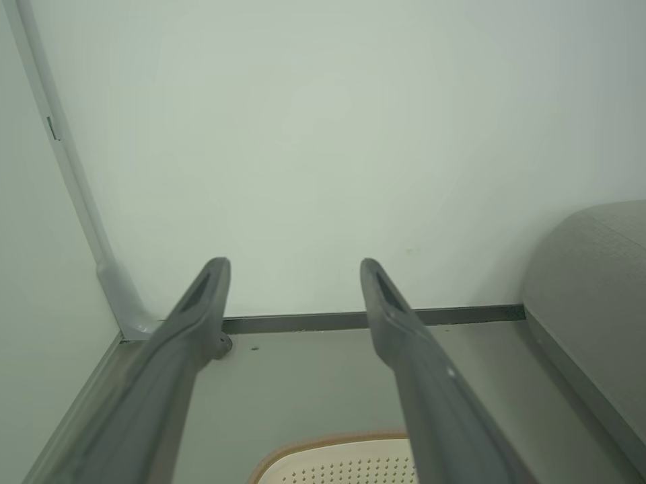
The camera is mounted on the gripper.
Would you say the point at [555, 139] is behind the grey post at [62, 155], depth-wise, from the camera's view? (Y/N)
Y
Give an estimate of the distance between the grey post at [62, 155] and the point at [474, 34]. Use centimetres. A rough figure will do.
68
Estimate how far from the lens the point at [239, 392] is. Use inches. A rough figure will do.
24
